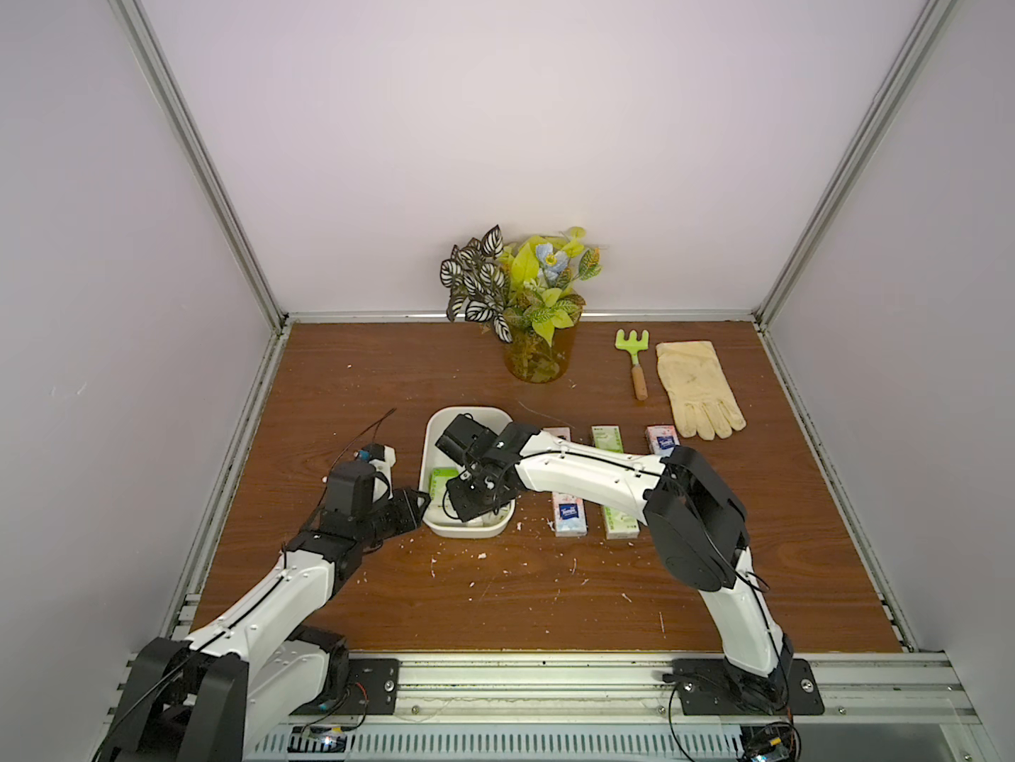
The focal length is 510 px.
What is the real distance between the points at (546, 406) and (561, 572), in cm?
34.2
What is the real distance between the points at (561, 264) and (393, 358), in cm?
45.6
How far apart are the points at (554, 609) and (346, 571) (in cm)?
36.2
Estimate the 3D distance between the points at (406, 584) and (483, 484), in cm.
29.7
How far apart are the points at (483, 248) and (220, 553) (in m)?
0.72
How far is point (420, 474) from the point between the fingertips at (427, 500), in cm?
4.7
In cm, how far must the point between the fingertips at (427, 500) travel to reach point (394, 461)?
10.1
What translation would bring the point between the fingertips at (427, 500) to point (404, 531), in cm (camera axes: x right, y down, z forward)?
-2.3, 2.1, -9.9
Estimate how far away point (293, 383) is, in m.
1.14
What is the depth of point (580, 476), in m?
0.59
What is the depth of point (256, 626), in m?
0.49
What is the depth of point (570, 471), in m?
0.59
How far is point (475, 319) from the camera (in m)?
0.94
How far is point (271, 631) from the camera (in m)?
0.50
